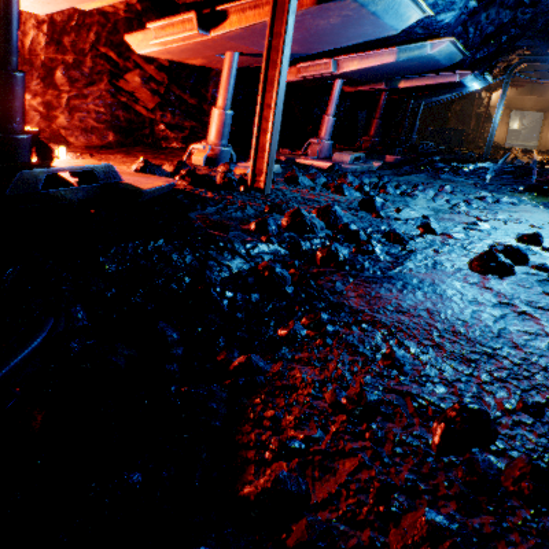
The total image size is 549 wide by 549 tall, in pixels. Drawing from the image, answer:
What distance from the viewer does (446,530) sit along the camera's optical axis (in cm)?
107

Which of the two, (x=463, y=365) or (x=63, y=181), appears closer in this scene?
(x=463, y=365)

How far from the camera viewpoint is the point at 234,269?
269 cm

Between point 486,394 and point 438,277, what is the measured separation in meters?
1.22

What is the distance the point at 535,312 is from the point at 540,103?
89.6ft

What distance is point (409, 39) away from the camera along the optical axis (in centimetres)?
642

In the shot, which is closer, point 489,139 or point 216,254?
point 216,254

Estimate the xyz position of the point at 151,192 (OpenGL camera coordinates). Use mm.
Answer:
(-962, 665, -3539)

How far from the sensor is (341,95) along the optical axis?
13196 mm

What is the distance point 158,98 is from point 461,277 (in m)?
6.36

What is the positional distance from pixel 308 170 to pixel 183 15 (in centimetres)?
309

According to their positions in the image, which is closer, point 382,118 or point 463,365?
point 463,365

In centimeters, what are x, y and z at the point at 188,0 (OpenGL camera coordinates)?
(-88, 284, -436)

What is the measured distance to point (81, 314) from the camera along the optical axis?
6.88ft

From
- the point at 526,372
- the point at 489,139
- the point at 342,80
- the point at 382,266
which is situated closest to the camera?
the point at 526,372

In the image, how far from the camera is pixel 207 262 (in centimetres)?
261

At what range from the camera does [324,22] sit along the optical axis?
424 centimetres

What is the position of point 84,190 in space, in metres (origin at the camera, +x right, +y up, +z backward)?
(-1.43, 0.66, -3.43)

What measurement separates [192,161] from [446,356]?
14.7ft

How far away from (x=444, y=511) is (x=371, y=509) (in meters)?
0.19

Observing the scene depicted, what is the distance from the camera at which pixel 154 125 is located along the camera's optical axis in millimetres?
7545

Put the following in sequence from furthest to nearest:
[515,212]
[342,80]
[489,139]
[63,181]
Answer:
[489,139] > [342,80] > [515,212] > [63,181]

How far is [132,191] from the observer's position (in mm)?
3375
